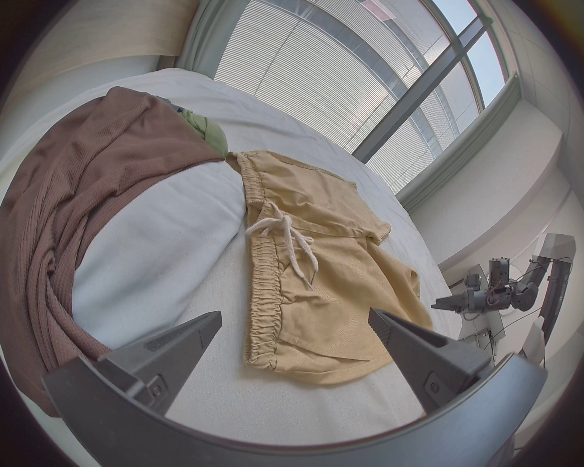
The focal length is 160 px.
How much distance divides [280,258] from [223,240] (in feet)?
0.22

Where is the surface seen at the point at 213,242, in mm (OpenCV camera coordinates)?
(-80, 9, 153)

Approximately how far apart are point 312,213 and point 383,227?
0.33 metres

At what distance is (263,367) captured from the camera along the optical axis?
104 mm

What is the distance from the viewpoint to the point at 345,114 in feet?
3.37

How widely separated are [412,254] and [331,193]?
1.468 ft

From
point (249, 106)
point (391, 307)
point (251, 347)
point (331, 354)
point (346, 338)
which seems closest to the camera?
point (251, 347)

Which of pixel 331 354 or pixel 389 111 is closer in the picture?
pixel 331 354

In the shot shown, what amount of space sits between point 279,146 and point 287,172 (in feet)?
0.68

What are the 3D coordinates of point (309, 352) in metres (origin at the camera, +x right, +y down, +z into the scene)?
(0.019, 0.122, 0.138)

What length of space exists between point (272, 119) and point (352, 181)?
42.0cm

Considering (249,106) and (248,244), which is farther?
(249,106)

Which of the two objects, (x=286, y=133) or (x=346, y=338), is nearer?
(x=346, y=338)

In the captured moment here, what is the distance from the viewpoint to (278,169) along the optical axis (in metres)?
0.27

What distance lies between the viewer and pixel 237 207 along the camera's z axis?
193 millimetres

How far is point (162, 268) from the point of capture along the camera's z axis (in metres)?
0.10

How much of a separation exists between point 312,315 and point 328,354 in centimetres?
5.1

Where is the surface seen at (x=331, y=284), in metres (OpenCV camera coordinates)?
(0.056, 0.070, 0.209)

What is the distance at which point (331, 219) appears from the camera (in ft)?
0.92

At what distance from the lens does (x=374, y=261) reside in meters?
0.31

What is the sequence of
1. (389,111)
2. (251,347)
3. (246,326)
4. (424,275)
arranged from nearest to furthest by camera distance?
1. (251,347)
2. (246,326)
3. (424,275)
4. (389,111)

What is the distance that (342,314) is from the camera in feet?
0.64

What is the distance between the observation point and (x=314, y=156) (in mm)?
534
